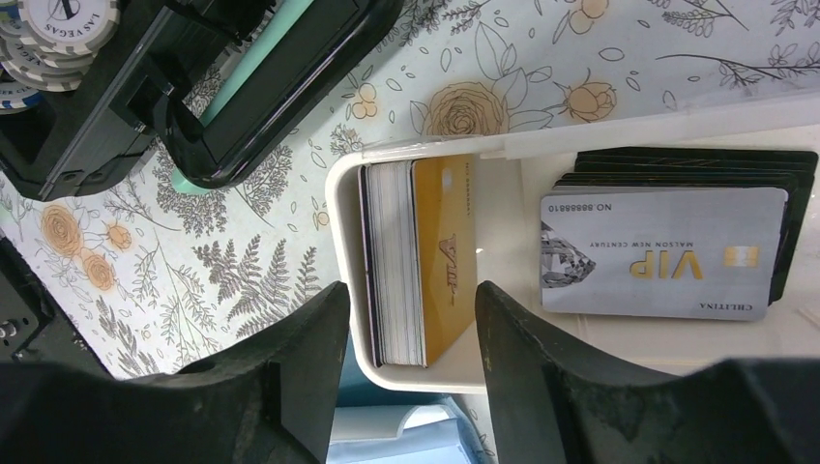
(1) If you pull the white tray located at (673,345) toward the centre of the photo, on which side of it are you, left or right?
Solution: left
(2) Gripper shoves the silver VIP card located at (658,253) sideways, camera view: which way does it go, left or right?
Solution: right
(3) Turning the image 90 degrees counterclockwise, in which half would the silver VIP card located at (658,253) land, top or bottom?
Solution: top
